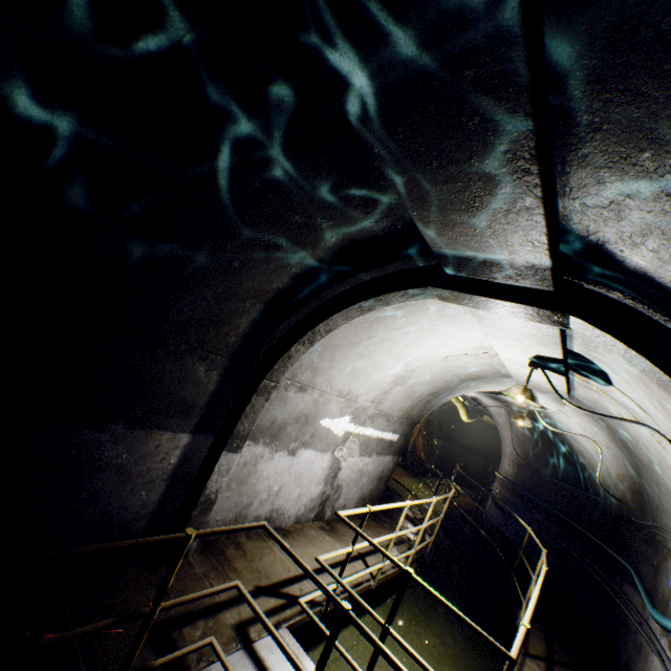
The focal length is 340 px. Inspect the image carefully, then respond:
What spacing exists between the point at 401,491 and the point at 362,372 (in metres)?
11.0

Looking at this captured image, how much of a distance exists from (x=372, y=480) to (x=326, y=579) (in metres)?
2.92

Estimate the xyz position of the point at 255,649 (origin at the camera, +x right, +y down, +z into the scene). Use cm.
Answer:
(-74, 288, 308)

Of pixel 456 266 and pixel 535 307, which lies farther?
pixel 456 266

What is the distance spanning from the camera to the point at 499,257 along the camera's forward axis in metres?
2.24

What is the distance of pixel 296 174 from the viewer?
7.22 feet

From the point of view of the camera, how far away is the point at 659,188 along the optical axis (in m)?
1.27

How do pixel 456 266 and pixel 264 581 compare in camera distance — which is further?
pixel 264 581

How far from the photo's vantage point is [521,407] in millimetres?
9094

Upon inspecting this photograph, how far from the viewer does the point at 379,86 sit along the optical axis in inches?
54.2

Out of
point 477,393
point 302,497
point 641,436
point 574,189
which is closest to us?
point 574,189

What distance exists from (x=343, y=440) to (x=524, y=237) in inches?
186

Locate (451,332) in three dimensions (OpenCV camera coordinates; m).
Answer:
(1.58, -0.04, 4.58)

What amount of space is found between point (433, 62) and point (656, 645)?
267 inches

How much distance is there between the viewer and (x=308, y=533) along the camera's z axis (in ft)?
18.0

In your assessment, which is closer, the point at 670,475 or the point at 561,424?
the point at 670,475

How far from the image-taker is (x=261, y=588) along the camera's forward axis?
3822mm

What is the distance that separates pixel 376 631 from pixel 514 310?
582 centimetres

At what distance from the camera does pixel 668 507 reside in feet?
15.4

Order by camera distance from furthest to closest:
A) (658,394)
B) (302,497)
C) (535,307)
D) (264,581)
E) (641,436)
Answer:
(302,497) → (641,436) → (264,581) → (658,394) → (535,307)

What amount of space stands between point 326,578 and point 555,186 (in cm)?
509

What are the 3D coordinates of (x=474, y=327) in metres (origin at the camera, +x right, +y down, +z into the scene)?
(1.77, -0.10, 4.27)

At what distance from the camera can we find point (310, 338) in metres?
3.70
